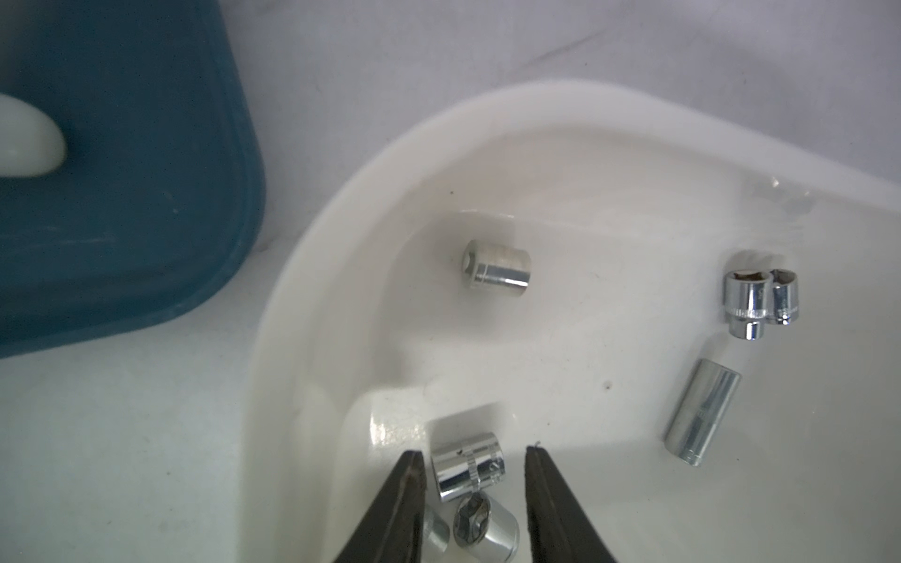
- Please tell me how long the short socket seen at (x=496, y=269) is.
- About 25 millimetres
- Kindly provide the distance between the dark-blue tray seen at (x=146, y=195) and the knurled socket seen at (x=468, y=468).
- About 127 millimetres
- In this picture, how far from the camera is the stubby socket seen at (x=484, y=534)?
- About 123 millimetres
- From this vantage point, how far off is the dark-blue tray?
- About 80 millimetres
